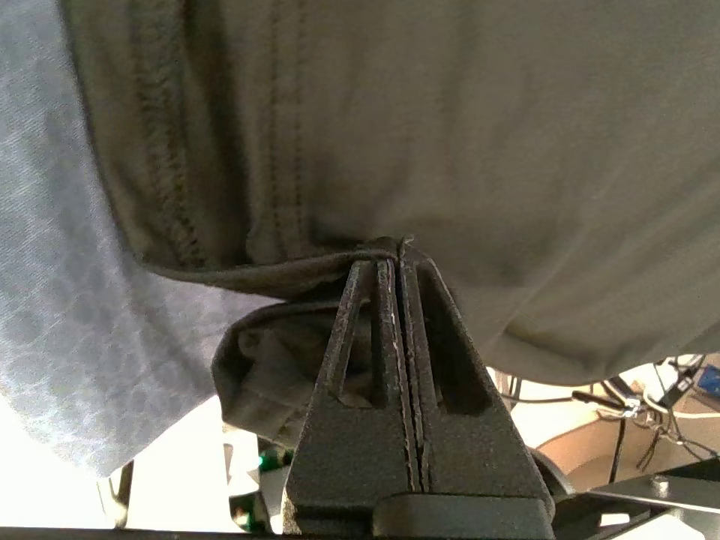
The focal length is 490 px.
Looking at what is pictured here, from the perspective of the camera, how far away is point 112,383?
106 mm

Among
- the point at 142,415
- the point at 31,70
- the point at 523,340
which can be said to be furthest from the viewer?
the point at 523,340

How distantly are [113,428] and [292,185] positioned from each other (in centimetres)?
7.0

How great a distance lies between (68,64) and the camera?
0.277 ft

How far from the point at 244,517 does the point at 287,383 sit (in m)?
0.542

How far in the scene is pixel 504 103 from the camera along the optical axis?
5.19 inches

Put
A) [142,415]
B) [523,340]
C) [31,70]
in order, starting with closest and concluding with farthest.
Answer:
[31,70] → [142,415] → [523,340]

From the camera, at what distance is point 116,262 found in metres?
0.102

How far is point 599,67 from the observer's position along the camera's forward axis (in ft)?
0.456

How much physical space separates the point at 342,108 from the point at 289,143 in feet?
0.049

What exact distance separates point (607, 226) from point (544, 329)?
0.049 m

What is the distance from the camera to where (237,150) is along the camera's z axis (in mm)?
111

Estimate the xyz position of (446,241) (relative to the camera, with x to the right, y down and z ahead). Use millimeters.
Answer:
(26, -8, 149)

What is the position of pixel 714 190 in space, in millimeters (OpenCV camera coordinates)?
(140, -31, 196)

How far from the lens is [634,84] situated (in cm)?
14.6

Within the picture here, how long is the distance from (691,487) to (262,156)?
0.354 metres

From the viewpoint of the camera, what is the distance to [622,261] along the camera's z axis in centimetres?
19.6

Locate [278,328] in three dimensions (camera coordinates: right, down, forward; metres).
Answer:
(-0.022, 0.016, 0.129)

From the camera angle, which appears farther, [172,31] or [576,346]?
[576,346]

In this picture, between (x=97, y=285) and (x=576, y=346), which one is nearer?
(x=97, y=285)

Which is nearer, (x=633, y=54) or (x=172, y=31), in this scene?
(x=172, y=31)

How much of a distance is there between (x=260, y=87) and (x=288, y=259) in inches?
1.70

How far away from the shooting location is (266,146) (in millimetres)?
112
